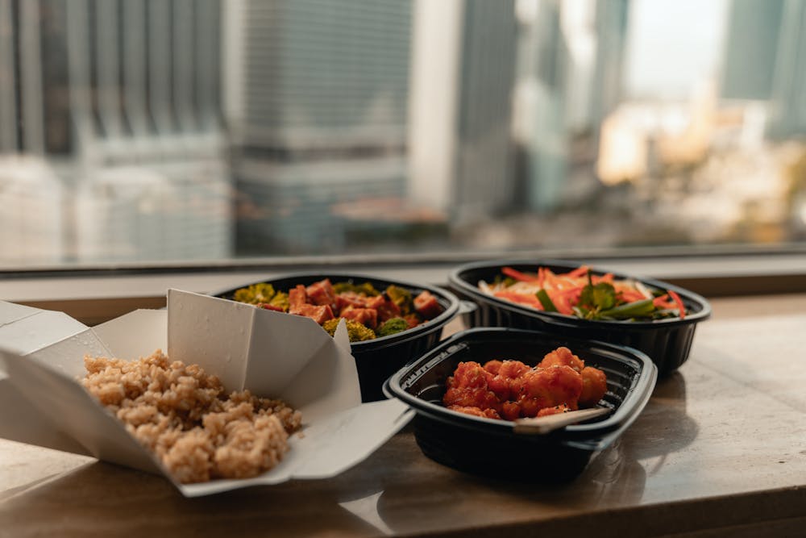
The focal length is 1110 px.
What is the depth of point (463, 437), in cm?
65.0
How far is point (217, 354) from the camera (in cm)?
68.8
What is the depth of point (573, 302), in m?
0.862
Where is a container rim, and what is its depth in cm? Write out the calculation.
Location: (504, 426)
Edge pixels: (385, 382), (651, 389)
Apparent size = sqrt((651 - 385)**2 + (389 - 382)**2) = 266 px
True size ~ 16.0 cm
Distance = focal length * true size / apparent size = 1110 * 16.0 / 266 = 66.8 cm
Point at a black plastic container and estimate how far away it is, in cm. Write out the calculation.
Location: (500, 436)
Edge pixels: (388, 395), (647, 400)
Apparent size = sqrt((647 - 388)**2 + (400 - 395)**2) = 259 px
True size ~ 15.5 cm
Distance = focal length * true size / apparent size = 1110 * 15.5 / 259 = 66.4 cm
